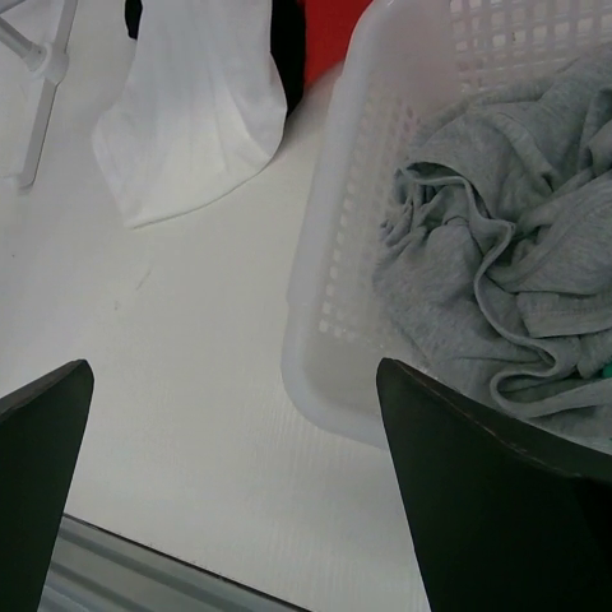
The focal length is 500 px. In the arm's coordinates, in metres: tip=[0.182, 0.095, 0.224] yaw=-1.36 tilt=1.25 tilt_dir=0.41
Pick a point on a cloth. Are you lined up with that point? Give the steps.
Cloth: at (509, 273)
Going straight down, the gripper lands at: (359, 410)
Offset right in the picture ≈ 0.073 m
Offset up in the picture ≈ 0.066 m
Picture right, in the arm's axes = (cos(yaw), sin(yaw)) = (cos(-1.36), sin(-1.36)) = (0.209, -0.978)
Picture up, in the arm's axes = (-sin(yaw), cos(yaw)) = (0.978, 0.209)
Move = offset right × picture right + offset up × picture up = 0.073 × (0.209, -0.978) + 0.066 × (0.978, 0.209) = (0.080, -0.058) m
Goal = tip + move = (0.182, 0.095) + (0.080, -0.058) = (0.262, 0.037) m
Length of the move = √(0.080² + (-0.058)²) = 0.099 m
Lined up (within 0.02 m)? 0.099 ≥ 0.02, so no
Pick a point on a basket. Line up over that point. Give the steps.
Basket: at (421, 54)
Going straight down, the gripper lands at: (359, 410)
Offset right in the picture ≈ 0.049 m
Offset up in the picture ≈ 0.219 m
Picture right, in the arm's axes = (cos(yaw), sin(yaw)) = (cos(-1.36), sin(-1.36)) = (0.209, -0.978)
Picture up, in the arm's axes = (-sin(yaw), cos(yaw)) = (0.978, 0.209)
Move = offset right × picture right + offset up × picture up = 0.049 × (0.209, -0.978) + 0.219 × (0.978, 0.209) = (0.224, -0.002) m
Goal = tip + move = (0.182, 0.095) + (0.224, -0.002) = (0.406, 0.093) m
Length of the move = √(0.224² + (-0.002)²) = 0.224 m
Lined up already (within 0.02 m)? 0.224 ≥ 0.02, so no
